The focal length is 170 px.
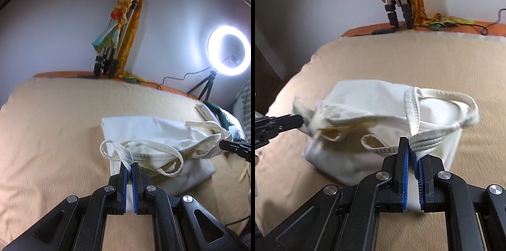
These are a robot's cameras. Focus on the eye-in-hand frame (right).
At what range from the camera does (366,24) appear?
0.53m

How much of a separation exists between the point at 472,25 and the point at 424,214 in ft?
1.34

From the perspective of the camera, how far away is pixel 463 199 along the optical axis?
0.06 meters

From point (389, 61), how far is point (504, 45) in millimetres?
240

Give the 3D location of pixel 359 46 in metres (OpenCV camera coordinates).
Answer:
(-0.062, -0.207, 0.411)

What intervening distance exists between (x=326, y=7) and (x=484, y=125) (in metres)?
0.72

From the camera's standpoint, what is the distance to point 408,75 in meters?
0.28

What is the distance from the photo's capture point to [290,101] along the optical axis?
1.291 ft

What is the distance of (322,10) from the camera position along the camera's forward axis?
1.876 feet

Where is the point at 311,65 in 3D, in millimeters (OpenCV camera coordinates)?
(-226, -178, 476)

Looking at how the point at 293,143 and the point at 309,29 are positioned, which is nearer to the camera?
the point at 293,143

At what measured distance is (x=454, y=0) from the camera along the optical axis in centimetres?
30.2

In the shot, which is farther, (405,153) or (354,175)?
(354,175)

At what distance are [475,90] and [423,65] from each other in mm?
109

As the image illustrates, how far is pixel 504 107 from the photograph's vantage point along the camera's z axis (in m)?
0.17

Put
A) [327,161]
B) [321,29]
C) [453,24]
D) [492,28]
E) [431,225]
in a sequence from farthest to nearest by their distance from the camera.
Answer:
[321,29] > [453,24] > [492,28] > [327,161] > [431,225]

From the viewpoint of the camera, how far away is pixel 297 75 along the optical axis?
0.48 m

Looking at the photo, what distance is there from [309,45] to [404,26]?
28.36 inches

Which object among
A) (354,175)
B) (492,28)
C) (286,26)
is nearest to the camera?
(354,175)

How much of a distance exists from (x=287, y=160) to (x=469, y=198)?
12.08 inches

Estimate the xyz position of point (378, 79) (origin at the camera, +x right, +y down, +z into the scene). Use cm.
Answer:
(-0.5, -8.4, 29.9)

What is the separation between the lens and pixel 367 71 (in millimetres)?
327
